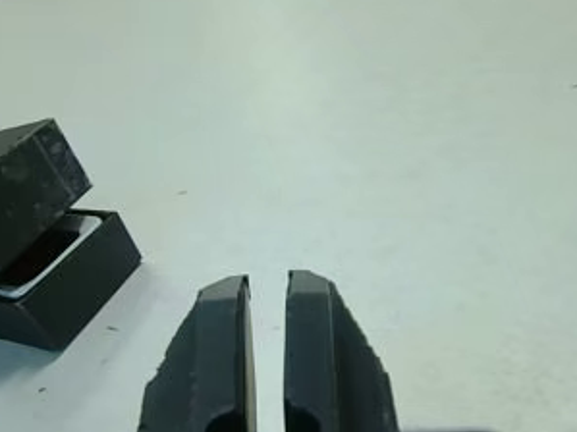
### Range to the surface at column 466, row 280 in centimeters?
15.7 cm

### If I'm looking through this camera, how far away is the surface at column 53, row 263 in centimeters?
17.9 cm

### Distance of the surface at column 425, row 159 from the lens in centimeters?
21.2 cm

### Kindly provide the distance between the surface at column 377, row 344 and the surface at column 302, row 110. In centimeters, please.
15.4 cm

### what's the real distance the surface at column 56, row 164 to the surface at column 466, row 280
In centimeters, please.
13.6 cm

